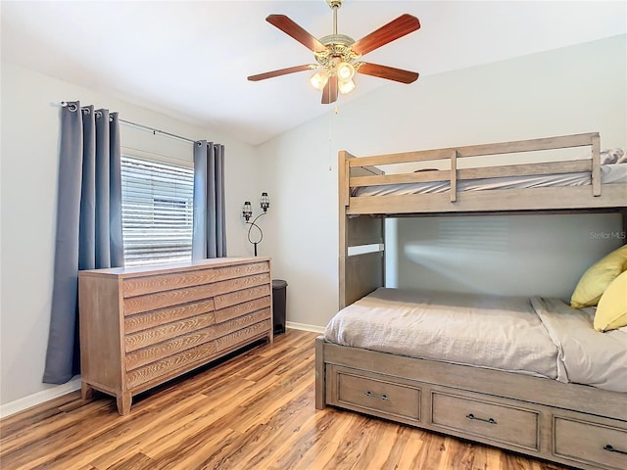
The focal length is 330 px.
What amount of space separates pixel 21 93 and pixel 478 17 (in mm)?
3148

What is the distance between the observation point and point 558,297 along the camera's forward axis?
2816mm

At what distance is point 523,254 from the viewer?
2918mm

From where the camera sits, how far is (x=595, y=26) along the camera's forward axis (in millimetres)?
2508

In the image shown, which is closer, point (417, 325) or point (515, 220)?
point (417, 325)

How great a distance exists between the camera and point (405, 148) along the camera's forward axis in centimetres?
339

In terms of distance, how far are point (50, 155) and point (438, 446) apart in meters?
3.09

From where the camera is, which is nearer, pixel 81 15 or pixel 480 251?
pixel 81 15

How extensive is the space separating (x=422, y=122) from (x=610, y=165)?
68.2 inches

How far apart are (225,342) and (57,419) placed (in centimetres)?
119

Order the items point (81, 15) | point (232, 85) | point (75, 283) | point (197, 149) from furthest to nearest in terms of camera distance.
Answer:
point (197, 149)
point (232, 85)
point (75, 283)
point (81, 15)

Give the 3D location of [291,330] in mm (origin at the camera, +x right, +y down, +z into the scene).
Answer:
(-261, 1129, 3951)

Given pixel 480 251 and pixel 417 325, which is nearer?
pixel 417 325

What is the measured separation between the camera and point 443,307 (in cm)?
239

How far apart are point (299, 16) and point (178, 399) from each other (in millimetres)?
2754

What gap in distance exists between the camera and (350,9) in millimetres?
2215

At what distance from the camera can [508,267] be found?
2971 mm

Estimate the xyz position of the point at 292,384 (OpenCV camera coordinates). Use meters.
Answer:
(-0.16, 1.15, 2.58)

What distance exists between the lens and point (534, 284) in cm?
290

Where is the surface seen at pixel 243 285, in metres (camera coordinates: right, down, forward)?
(-0.65, 0.47, 3.12)

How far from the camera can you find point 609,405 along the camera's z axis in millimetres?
1561

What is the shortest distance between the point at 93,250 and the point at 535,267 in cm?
357

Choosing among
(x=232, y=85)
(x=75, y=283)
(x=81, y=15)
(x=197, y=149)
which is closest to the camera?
(x=81, y=15)
